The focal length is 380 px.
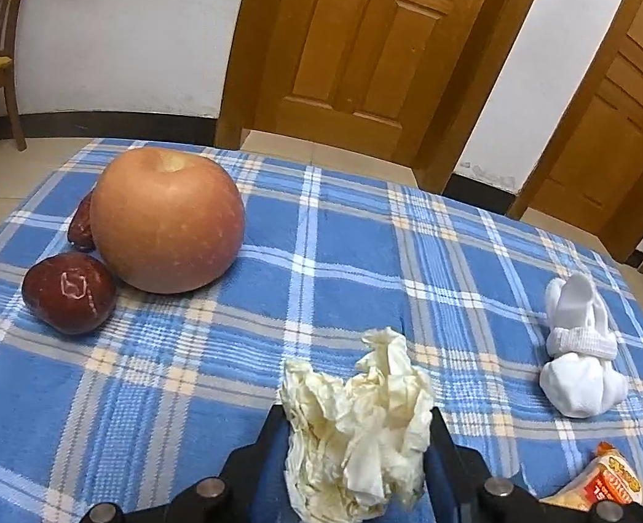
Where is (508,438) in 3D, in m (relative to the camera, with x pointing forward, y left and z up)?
(0.150, -0.089, -0.083)

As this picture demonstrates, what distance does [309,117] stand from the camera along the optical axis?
1603 mm

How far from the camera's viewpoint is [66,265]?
140 millimetres

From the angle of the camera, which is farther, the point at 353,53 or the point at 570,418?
the point at 353,53

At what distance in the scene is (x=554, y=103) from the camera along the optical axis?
1249 millimetres

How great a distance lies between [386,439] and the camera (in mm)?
86

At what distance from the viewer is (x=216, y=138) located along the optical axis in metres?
1.441

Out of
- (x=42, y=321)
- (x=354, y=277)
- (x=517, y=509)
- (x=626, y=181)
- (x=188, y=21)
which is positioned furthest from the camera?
(x=626, y=181)

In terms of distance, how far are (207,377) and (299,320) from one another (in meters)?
0.053

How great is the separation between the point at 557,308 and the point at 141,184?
23.0cm

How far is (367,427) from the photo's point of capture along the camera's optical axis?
0.088m

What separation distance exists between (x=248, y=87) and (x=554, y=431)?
1566 millimetres

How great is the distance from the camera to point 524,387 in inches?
6.94

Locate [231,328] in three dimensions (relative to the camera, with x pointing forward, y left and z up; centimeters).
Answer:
(16.8, 4.1, -3.0)

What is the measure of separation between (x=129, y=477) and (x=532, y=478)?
17.4 cm

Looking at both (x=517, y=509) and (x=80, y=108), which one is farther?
(x=80, y=108)

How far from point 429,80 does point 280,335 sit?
1591 millimetres

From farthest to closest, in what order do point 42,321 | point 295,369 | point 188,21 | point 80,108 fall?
point 80,108
point 188,21
point 42,321
point 295,369

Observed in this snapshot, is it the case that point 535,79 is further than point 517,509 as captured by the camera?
Yes

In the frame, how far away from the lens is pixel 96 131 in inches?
53.95

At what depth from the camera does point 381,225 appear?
25.7 cm

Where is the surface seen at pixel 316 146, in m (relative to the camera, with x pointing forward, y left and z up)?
(1.653, 0.031, 0.521)

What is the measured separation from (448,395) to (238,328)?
104 millimetres
